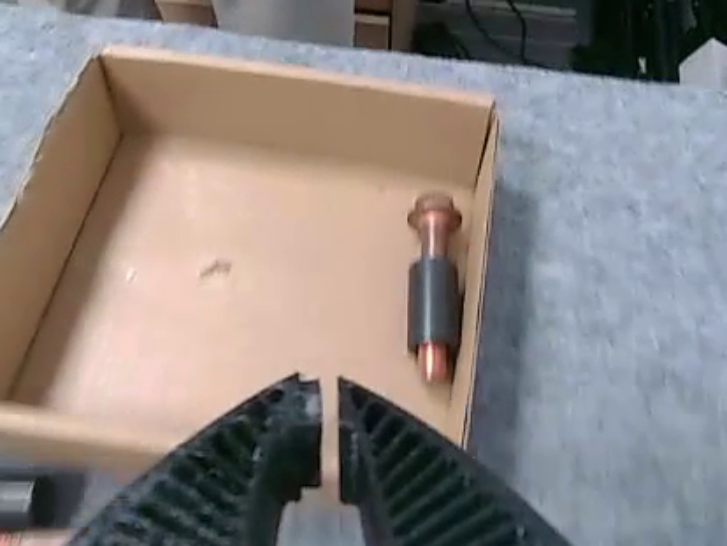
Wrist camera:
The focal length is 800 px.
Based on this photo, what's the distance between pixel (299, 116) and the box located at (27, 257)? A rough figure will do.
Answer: about 112 mm
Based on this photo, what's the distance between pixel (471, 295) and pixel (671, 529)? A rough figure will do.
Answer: about 95 mm
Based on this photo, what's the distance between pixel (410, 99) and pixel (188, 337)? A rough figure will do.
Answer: about 119 mm
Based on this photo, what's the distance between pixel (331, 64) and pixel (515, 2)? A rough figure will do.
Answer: about 1114 mm
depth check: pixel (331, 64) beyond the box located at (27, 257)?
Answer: yes
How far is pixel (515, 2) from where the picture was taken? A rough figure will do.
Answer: about 1371 mm
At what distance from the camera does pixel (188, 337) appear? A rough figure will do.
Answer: about 284 mm
